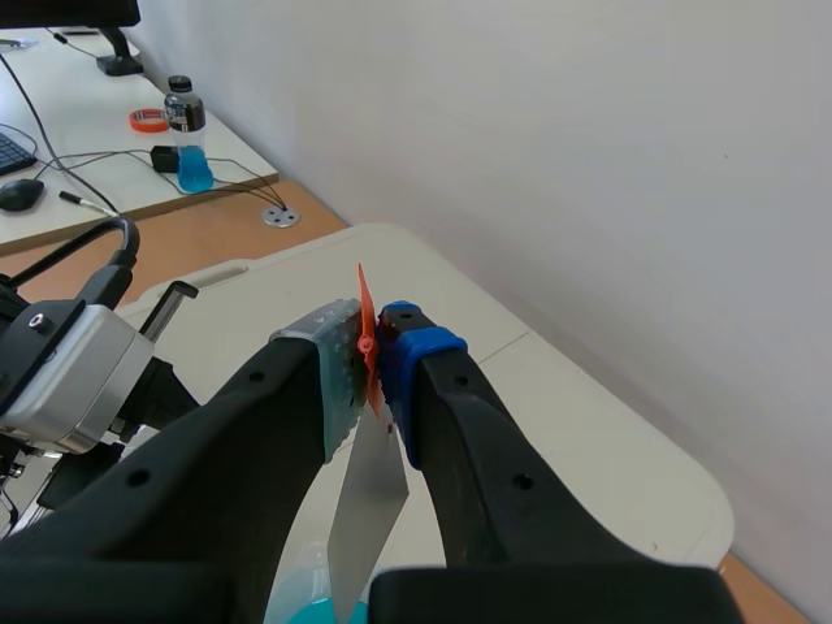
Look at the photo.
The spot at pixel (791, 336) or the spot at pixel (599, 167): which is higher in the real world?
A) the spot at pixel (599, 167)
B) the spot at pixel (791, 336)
A
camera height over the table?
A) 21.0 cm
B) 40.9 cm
B
